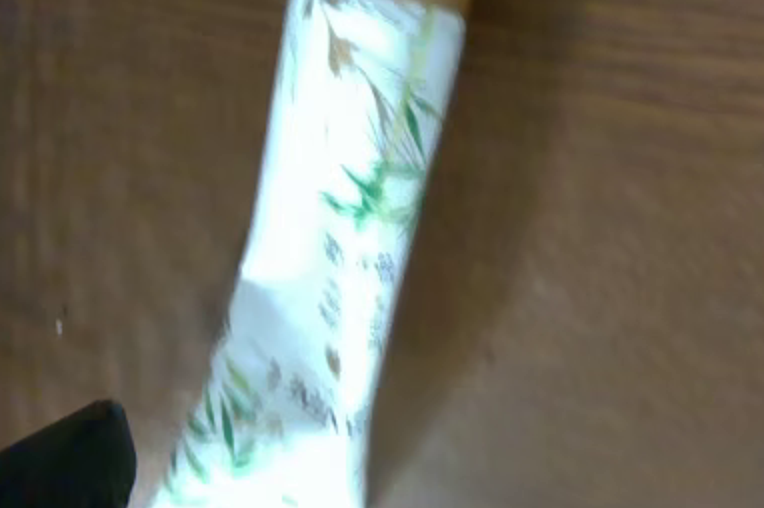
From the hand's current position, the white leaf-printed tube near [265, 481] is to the left.
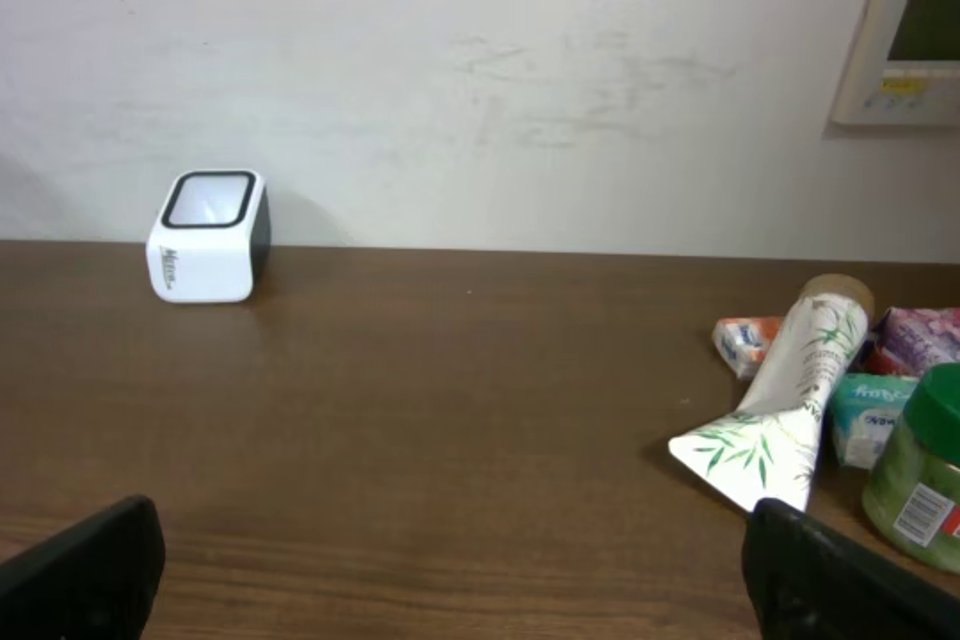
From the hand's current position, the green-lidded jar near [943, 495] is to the right.
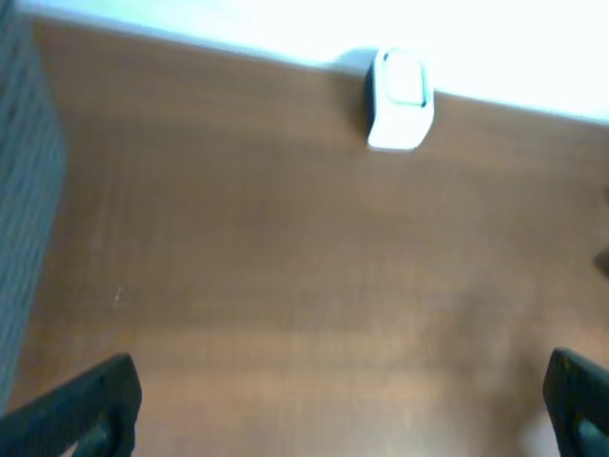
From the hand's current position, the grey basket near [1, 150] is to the left.
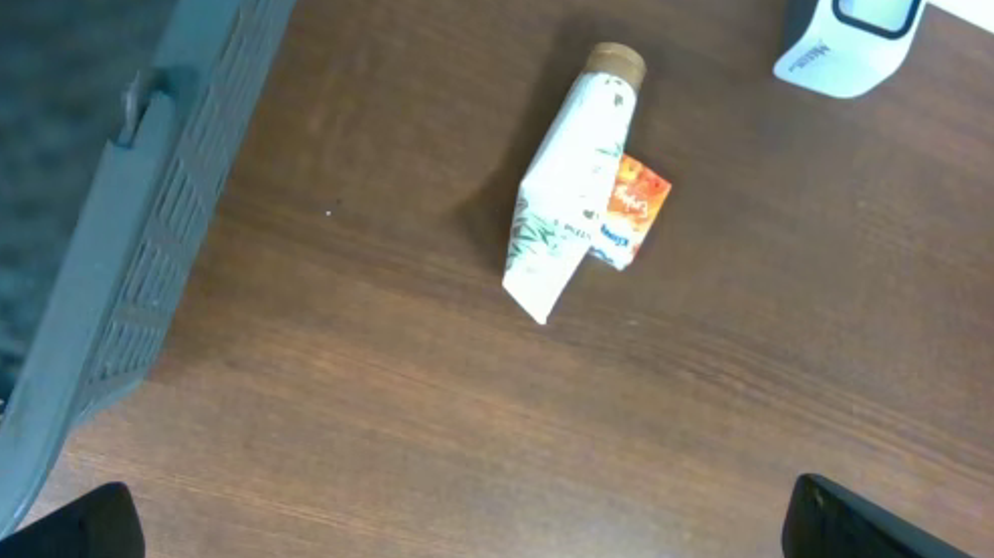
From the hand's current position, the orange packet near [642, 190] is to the right.
